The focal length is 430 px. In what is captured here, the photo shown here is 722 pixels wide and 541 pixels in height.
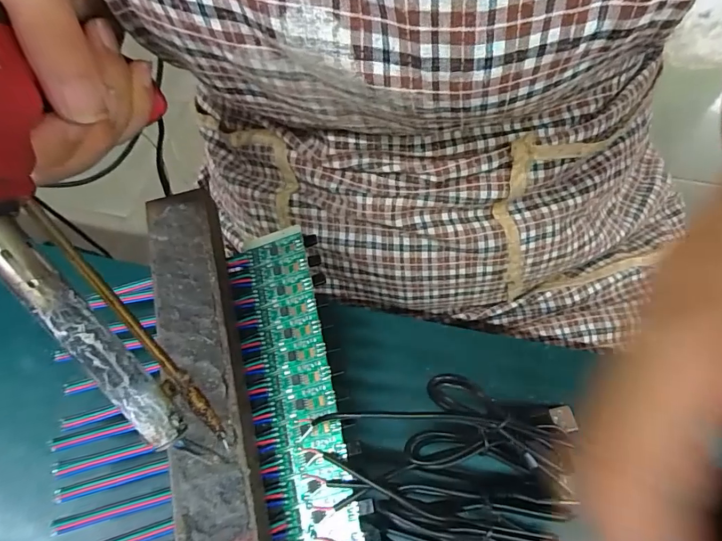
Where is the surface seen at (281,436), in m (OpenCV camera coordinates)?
(-0.036, 0.077, 0.197)

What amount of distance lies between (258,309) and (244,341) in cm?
1.8

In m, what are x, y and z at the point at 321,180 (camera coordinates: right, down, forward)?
(-0.023, -0.053, 0.260)

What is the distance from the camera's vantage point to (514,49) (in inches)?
5.53

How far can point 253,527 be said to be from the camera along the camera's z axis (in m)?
0.17

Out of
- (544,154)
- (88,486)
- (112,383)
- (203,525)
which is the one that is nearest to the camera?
(112,383)

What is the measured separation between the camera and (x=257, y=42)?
0.17 metres

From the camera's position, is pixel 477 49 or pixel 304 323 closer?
pixel 477 49

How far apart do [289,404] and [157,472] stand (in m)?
0.08

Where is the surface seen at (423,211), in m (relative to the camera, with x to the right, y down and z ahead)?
(0.037, -0.035, 0.252)

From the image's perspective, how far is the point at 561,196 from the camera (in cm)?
26.4

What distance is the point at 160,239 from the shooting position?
224 millimetres

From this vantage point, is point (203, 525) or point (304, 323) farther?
point (304, 323)

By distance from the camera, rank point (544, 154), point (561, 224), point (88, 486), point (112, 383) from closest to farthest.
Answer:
point (112, 383) → point (88, 486) → point (544, 154) → point (561, 224)

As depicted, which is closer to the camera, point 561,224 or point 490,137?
point 490,137

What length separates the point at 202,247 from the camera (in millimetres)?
221

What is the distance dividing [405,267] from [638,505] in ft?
0.68

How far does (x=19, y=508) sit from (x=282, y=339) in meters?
0.15

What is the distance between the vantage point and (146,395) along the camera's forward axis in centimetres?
14.1

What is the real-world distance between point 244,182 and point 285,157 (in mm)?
37

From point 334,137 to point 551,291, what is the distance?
185 millimetres

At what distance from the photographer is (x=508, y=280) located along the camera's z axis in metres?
0.28

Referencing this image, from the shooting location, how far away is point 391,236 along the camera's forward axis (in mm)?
267
